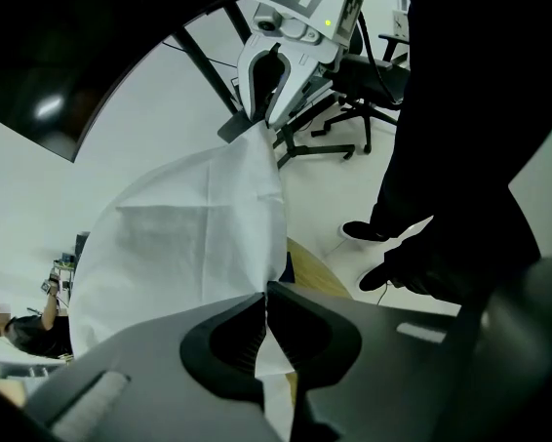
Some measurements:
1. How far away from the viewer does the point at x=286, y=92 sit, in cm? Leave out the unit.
13.5
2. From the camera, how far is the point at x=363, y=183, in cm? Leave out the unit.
89.9
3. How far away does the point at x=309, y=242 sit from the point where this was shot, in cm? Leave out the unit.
91.3
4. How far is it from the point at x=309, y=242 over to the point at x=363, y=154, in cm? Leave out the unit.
74.5
